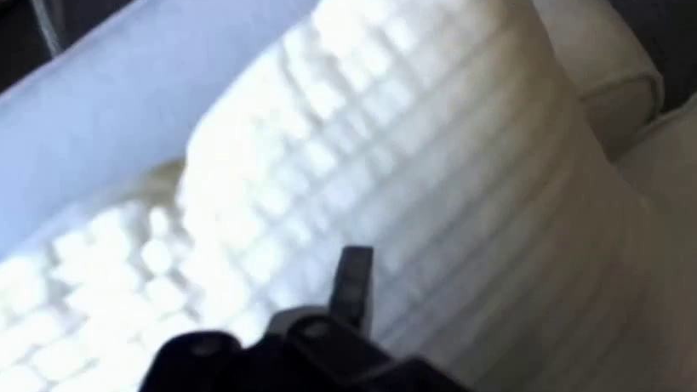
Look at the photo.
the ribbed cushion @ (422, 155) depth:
21 centimeters
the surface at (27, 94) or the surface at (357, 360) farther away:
the surface at (27, 94)
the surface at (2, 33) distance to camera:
134 centimeters
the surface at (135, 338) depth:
23 centimeters
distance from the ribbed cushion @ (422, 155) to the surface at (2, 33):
137 centimeters
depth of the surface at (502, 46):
21 centimeters
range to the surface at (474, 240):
21 centimeters
